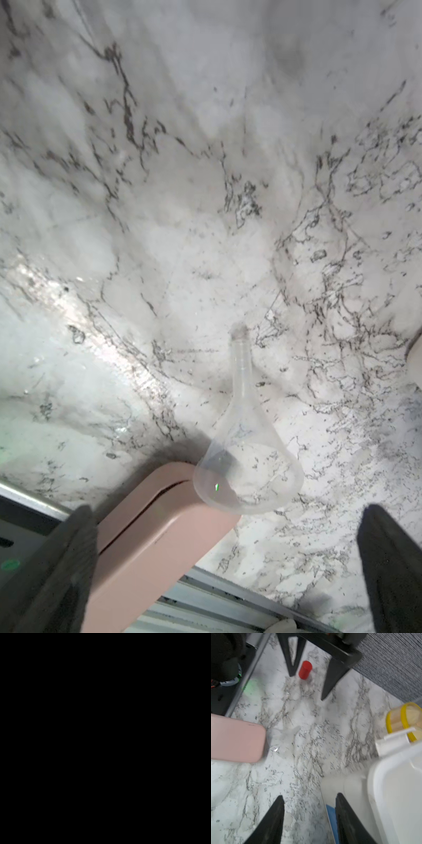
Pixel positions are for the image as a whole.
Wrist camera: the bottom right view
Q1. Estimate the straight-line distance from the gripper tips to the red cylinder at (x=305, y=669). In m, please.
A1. 0.304

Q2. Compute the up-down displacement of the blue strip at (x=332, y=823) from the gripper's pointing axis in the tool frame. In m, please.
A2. 0.173 down

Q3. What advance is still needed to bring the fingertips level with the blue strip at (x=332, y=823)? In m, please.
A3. 0.076

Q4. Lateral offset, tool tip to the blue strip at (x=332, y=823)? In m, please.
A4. 0.050 to the right

